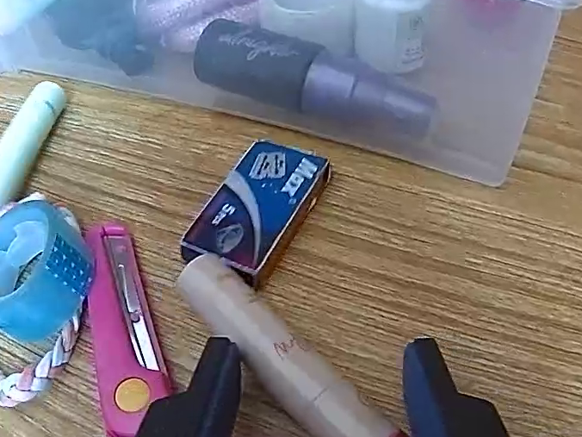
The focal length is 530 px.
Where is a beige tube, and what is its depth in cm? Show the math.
Location: (349, 428)
Edges: (283, 405), (325, 361)
Apparent size = √((325 − 283)² + (405 − 361)²) = 61 px
Physical size ≈ 1.4 cm
Depth = focal length × physical size ÷ apparent size = 530 × 1.4 ÷ 61 = 12.2 cm
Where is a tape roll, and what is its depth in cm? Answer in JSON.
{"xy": [9, 272], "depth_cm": 14.2}
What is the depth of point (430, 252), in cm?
15.5
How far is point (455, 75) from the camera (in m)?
0.141
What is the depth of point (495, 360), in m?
0.132
